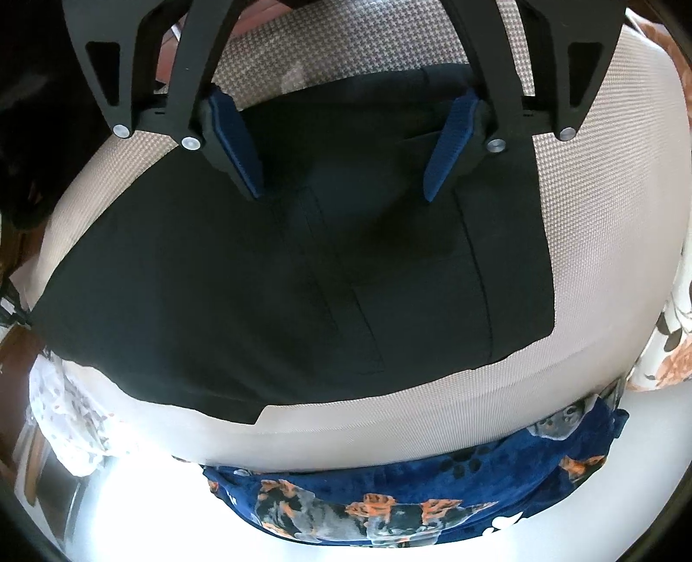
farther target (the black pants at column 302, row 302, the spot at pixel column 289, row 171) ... the black pants at column 302, row 302
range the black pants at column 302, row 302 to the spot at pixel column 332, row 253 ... 0.033 m
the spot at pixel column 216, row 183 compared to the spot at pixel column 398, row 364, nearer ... the spot at pixel column 216, row 183
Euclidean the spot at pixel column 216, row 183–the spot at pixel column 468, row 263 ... 0.130 m
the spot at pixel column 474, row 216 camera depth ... 0.110 m
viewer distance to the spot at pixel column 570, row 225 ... 0.130 m
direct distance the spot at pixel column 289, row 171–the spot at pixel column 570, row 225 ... 0.178 m
